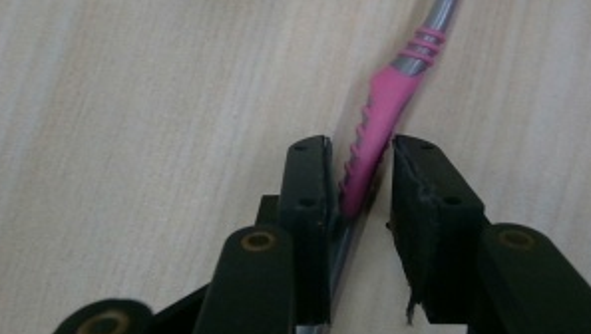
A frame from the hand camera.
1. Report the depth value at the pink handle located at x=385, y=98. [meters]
around 0.112 meters
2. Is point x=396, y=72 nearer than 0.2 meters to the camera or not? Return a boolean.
true
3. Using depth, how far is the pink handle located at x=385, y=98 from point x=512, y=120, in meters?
around 0.037 meters
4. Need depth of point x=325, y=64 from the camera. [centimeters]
around 11.7 centimeters
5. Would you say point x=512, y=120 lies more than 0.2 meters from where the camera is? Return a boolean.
false
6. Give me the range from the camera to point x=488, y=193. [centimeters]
around 11.5 centimeters
